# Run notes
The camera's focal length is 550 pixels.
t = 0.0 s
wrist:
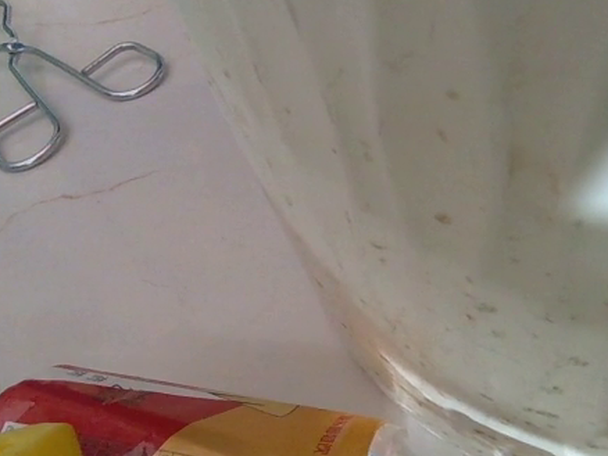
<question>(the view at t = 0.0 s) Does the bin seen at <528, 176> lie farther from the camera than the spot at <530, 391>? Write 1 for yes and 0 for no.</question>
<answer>0</answer>
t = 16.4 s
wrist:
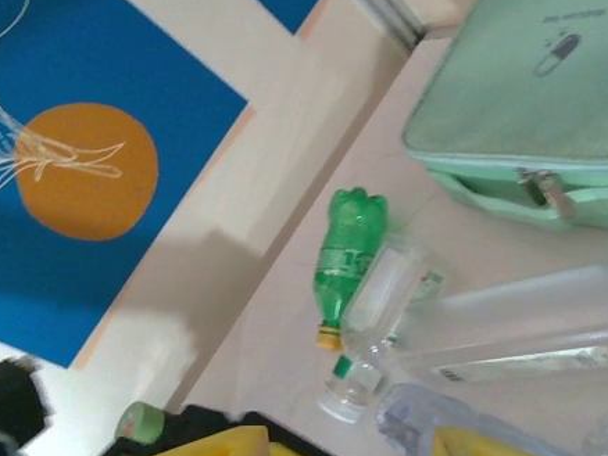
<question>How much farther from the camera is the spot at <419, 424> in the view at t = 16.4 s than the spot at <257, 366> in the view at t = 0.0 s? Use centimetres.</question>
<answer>17.4</answer>
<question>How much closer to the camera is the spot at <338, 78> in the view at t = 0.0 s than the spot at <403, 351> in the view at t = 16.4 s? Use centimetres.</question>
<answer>35.4</answer>
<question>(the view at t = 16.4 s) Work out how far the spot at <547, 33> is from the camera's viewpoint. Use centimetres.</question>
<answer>42.6</answer>
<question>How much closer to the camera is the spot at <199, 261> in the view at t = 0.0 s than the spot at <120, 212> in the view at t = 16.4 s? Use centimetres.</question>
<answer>46.2</answer>
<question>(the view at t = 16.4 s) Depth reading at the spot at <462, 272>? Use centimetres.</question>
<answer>47.2</answer>
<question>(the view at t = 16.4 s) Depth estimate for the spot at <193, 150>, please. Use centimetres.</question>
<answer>70.9</answer>
